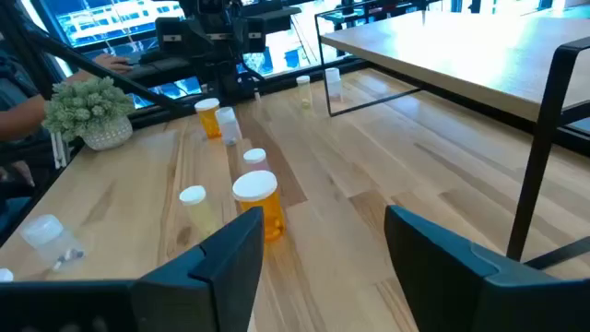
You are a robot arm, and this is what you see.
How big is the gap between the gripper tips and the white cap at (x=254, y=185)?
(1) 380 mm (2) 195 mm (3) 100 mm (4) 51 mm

(2) 195 mm

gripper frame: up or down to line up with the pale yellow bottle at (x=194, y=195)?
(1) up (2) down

(2) down

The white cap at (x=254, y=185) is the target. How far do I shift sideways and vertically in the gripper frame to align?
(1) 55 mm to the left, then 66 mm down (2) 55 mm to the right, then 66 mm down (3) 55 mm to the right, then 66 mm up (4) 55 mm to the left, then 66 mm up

(1) 55 mm to the left, then 66 mm down

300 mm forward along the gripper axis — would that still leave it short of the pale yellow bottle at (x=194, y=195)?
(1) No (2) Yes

(1) No

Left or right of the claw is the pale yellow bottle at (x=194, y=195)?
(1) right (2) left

(2) left

